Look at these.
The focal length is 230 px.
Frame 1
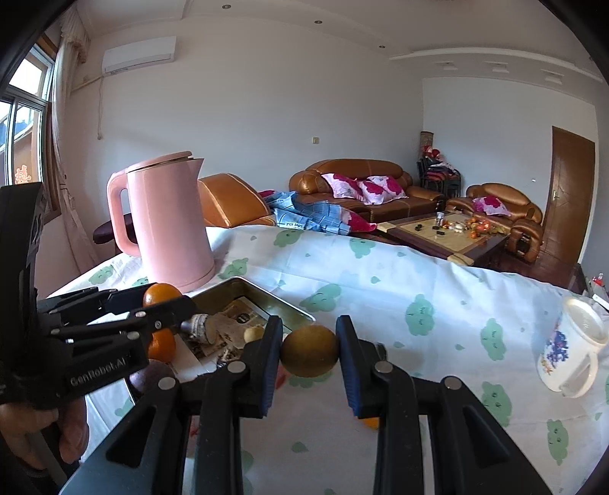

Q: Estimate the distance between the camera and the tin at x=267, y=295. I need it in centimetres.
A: 29.0 cm
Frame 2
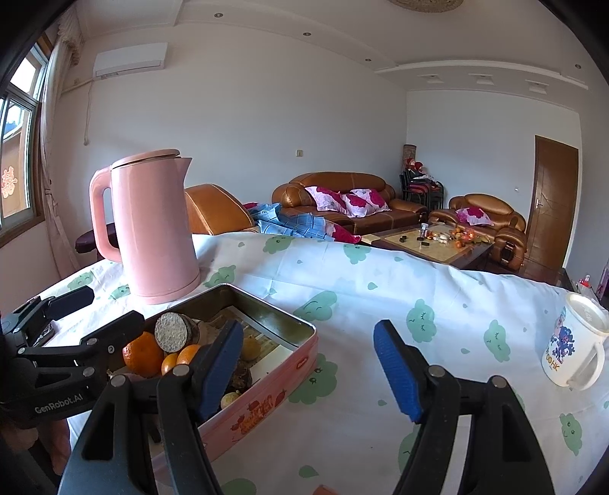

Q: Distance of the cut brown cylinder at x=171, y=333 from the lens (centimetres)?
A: 17.7 cm
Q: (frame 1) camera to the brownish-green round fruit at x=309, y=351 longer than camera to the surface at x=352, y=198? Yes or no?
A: No
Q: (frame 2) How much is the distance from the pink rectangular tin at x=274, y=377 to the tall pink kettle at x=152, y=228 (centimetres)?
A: 27.4 cm
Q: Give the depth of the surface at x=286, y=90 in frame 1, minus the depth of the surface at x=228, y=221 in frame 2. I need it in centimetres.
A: 100.2 cm
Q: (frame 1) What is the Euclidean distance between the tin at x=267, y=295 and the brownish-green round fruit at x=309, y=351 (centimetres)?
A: 19.7 cm
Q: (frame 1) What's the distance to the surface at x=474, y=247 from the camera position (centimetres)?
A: 132.5 cm
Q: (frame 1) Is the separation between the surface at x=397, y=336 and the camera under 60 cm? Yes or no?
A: Yes
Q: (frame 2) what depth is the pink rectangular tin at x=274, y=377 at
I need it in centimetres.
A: 16.6 cm
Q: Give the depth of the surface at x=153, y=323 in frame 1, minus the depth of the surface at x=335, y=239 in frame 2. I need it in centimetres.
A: -146.7 cm
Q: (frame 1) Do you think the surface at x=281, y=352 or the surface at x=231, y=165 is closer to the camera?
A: The surface at x=281, y=352
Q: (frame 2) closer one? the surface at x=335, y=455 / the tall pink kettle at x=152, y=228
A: The surface at x=335, y=455
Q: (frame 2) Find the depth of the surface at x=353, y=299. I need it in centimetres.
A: 32.7 cm
